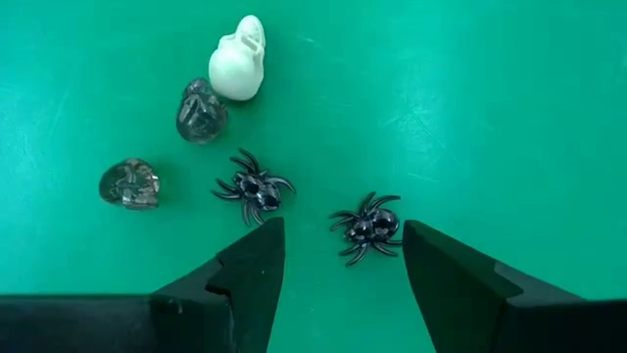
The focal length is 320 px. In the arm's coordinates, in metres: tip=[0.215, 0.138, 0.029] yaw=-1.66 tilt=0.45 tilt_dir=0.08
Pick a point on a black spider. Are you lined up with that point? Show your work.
Black spider: pixel (369, 227)
Spot straight below the gripper: (348, 228)
Offset right in the image ~ 0.008 m
Offset up in the image ~ 0.000 m
Image right, in the arm's axes = (cos(yaw), sin(yaw)) = (cos(-1.66), sin(-1.66)) = (-0.089, -0.996)
Image up, in the arm's axes = (-sin(yaw), cos(yaw)) = (0.996, -0.089)
Move = offset right * image right + offset up * image up = 0.008 * (-0.089, -0.996) + 0.000 * (0.996, -0.089) = (-0.001, -0.008) m
Goal = tip + move = (0.215, 0.138) + (-0.001, -0.008) = (0.214, 0.130) m
Length of the move = sqrt((-0.001)**2 + (-0.008)**2) = 0.008 m
Lined up (within 0.02 m)? 0.008 < 0.02, so yes
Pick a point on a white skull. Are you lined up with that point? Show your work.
White skull: pixel (240, 64)
Spot straight below the gripper: (348, 228)
Offset right in the image ~ -0.037 m
Offset up in the image ~ 0.058 m
Image right, in the arm's axes = (cos(yaw), sin(yaw)) = (cos(-1.66), sin(-1.66)) = (-0.089, -0.996)
Image up, in the arm's axes = (-sin(yaw), cos(yaw)) = (0.996, -0.089)
Move = offset right * image right + offset up * image up = -0.037 * (-0.089, -0.996) + 0.058 * (0.996, -0.089) = (0.061, 0.032) m
Goal = tip + move = (0.215, 0.138) + (0.061, 0.032) = (0.276, 0.170) m
Length of the move = sqrt(0.061**2 + 0.032**2) = 0.069 m
Lined up (within 0.02 m)? 0.069 >= 0.02, so no
